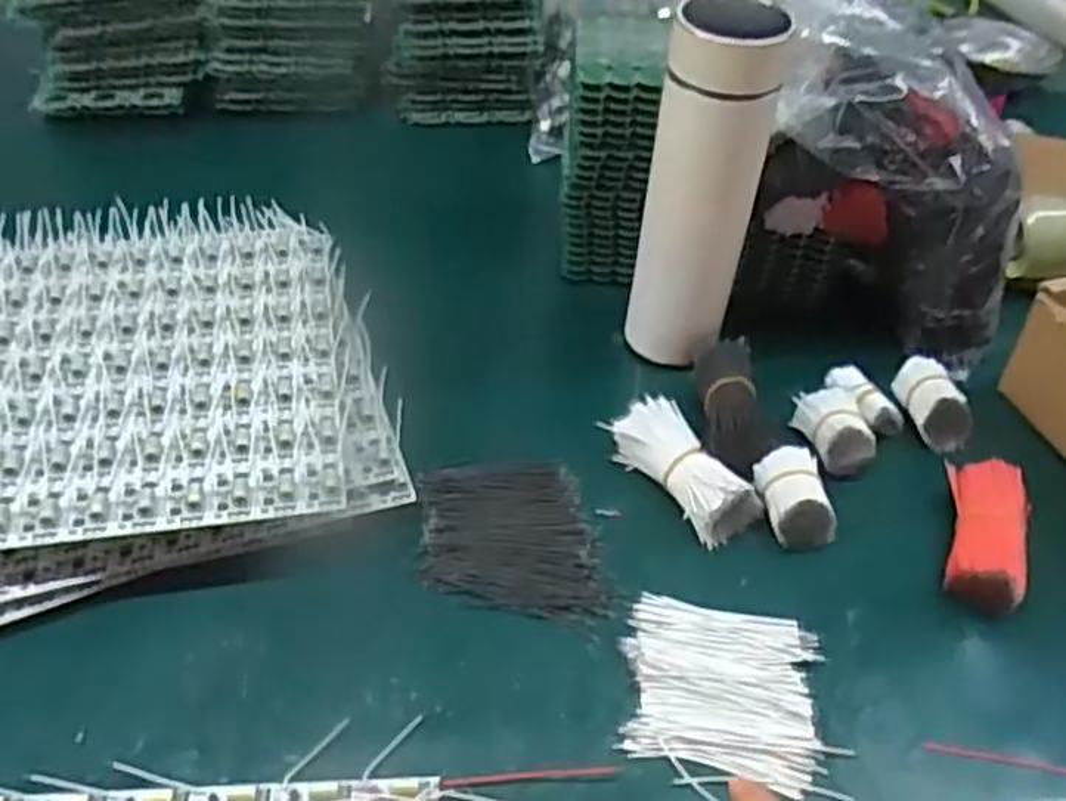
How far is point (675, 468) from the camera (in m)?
0.518
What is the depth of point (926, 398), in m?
0.562
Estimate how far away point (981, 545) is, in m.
0.495
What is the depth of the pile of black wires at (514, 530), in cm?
50.9
